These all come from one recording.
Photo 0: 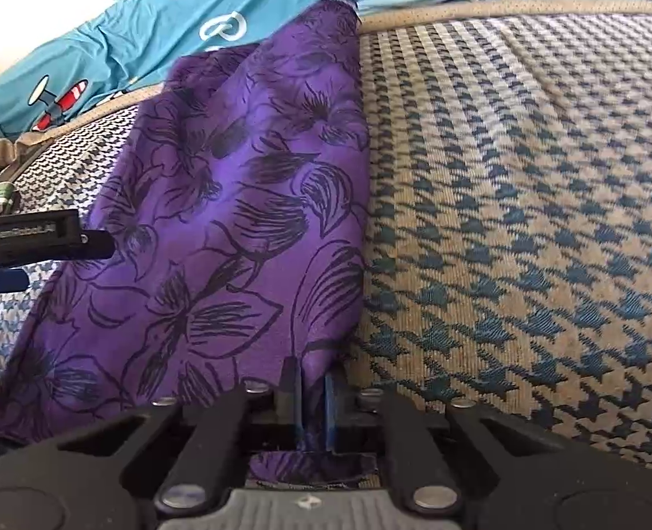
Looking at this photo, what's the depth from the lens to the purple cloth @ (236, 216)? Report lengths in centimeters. 25.4
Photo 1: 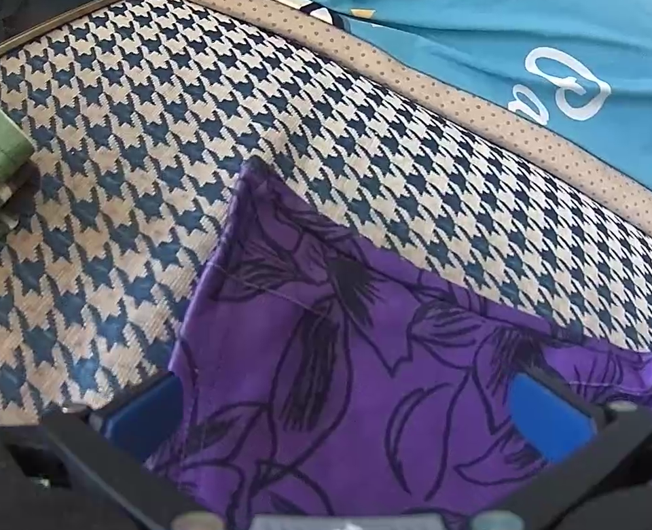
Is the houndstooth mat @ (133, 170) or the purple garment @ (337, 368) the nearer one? purple garment
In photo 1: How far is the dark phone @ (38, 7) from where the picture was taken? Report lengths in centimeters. 28.1
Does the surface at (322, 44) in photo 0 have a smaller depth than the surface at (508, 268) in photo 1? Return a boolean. False
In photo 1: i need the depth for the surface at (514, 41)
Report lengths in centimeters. 36.1
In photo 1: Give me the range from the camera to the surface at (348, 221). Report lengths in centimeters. 27.3
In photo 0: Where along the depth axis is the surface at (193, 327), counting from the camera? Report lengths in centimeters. 21.0
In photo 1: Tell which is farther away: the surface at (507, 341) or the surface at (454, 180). surface at (454, 180)
